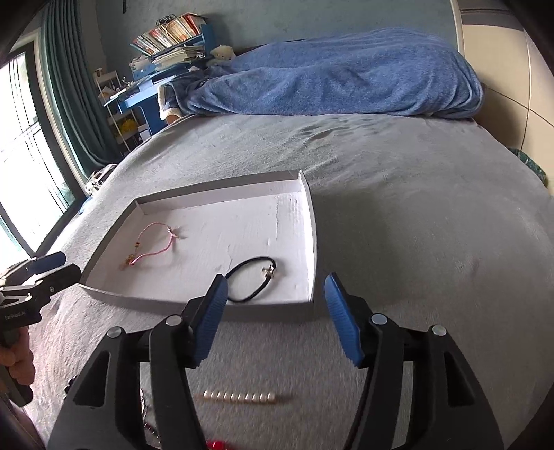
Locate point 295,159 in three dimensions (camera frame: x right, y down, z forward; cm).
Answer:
(3.9, -12.5, 37.9)

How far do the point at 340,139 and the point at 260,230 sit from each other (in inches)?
12.12

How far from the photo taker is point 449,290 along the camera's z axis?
5.82 inches

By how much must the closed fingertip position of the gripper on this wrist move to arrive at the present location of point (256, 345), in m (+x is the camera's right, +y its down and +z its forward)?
(-0.016, 0.061, 0.027)

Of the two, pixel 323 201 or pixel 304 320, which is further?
pixel 323 201

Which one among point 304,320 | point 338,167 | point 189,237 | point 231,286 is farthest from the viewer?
point 338,167

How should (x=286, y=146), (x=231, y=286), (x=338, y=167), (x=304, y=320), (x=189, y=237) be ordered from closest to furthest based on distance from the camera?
1. (x=304, y=320)
2. (x=231, y=286)
3. (x=189, y=237)
4. (x=338, y=167)
5. (x=286, y=146)

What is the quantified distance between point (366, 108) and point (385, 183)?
49.1 centimetres

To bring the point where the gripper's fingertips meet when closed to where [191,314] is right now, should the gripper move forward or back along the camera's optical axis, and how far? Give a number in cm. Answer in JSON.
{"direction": "back", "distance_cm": 5.1}

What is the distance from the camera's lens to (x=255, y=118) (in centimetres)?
68.8

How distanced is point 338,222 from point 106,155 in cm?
214.3

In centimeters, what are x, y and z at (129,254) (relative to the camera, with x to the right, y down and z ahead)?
(-21.5, 4.1, 26.3)

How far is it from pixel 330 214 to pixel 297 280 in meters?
0.10

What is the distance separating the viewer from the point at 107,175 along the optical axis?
120.7 cm

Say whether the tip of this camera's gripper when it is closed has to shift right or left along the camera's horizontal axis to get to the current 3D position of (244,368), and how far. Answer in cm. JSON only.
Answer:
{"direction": "left", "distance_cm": 2.5}

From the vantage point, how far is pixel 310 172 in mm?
338

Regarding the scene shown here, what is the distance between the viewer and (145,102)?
1347 mm

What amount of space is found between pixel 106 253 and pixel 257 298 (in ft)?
0.81

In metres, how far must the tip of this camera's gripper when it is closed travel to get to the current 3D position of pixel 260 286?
0.07

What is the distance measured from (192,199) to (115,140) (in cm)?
203.5

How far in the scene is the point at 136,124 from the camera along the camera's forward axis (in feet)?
5.43

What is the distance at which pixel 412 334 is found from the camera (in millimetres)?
67

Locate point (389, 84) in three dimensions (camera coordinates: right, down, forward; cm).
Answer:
(40.2, -49.7, 53.9)

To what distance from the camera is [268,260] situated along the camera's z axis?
0.22 meters

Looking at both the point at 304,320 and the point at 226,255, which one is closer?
the point at 304,320

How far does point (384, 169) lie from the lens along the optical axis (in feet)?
1.04

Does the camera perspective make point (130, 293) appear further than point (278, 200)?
No
